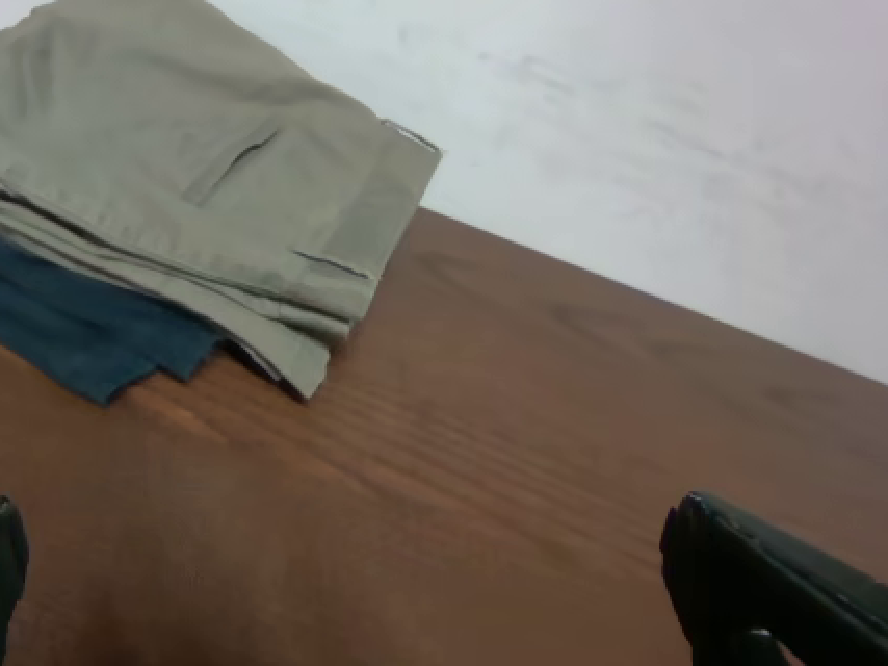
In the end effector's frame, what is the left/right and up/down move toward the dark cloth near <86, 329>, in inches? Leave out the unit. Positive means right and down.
-4.8, 3.3
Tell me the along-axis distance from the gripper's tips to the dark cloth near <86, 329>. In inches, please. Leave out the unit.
8.1
